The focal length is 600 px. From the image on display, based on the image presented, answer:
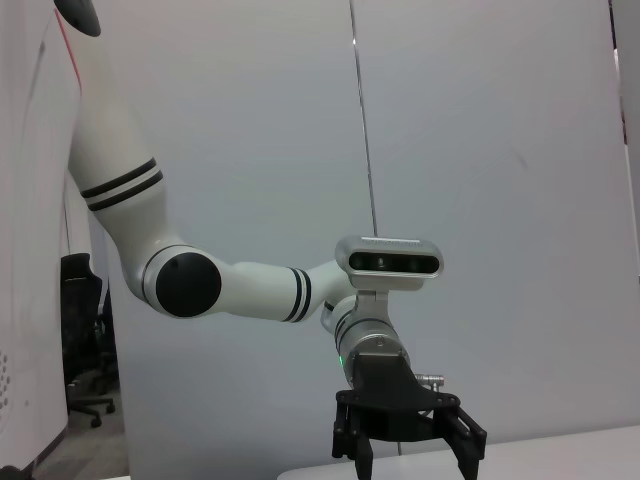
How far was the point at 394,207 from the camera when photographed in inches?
36.08

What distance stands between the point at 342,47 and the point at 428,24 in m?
0.133

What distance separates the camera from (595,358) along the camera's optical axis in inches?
37.05

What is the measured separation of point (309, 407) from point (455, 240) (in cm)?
33.6

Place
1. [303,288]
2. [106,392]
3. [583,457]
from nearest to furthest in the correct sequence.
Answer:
[303,288], [583,457], [106,392]

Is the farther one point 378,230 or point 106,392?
point 106,392

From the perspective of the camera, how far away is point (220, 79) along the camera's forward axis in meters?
0.888

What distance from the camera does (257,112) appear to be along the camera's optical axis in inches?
35.16

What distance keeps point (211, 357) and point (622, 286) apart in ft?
2.082

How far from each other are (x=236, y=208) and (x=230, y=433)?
334mm

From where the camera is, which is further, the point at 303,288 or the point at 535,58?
the point at 535,58

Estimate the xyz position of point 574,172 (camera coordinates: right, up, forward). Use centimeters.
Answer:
(37.7, 10.5, 92.9)

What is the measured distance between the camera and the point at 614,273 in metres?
0.938

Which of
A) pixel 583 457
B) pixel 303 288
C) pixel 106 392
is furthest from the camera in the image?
pixel 106 392

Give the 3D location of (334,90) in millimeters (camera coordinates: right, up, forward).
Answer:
(11, 224, 899)

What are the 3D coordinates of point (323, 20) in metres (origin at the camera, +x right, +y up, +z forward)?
(-0.005, 0.325, 0.895)

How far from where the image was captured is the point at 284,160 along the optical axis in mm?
900

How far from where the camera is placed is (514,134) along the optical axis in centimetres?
92.2

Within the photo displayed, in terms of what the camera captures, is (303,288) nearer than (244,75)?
Yes

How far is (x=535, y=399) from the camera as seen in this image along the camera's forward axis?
93.8cm

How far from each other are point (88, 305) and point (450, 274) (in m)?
3.803

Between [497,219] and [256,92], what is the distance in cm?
41.0

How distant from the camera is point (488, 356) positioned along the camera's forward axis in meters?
0.935
